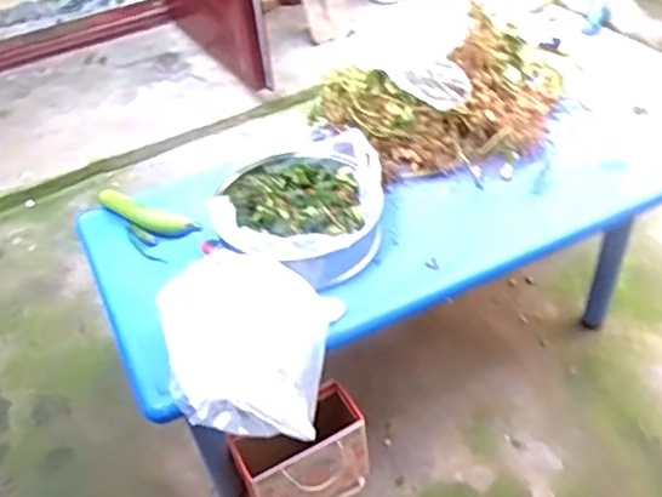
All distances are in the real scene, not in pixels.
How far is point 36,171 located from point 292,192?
4.525 ft

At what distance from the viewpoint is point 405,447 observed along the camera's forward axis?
1.501m

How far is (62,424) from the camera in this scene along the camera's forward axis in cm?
159.1

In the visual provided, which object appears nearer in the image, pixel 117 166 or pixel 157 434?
pixel 157 434

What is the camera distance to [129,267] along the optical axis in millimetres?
1387

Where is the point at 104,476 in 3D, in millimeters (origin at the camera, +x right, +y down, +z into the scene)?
(-487, 492, 1489)

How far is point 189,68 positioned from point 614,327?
6.271 ft

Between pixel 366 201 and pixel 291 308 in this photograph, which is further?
pixel 366 201

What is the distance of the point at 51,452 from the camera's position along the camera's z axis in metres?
1.540

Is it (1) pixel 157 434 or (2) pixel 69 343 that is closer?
(1) pixel 157 434

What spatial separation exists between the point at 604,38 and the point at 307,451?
205.6 centimetres

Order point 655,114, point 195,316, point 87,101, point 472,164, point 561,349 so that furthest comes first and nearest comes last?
point 87,101 > point 655,114 > point 561,349 > point 472,164 > point 195,316

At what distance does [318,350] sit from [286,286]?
12.0 cm

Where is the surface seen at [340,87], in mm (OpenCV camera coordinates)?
(22, -383, 1648)

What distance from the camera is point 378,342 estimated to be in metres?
1.639

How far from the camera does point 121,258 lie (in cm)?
139.6

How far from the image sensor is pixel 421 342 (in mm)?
1648

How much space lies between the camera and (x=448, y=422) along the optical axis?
1.550m

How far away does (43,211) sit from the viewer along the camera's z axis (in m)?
2.119

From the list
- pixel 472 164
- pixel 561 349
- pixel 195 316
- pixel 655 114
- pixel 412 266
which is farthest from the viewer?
pixel 655 114

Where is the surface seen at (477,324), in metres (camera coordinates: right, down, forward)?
(0.351, 0.182, 1.659)

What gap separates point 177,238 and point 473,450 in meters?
0.779

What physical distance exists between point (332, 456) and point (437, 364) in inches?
15.57
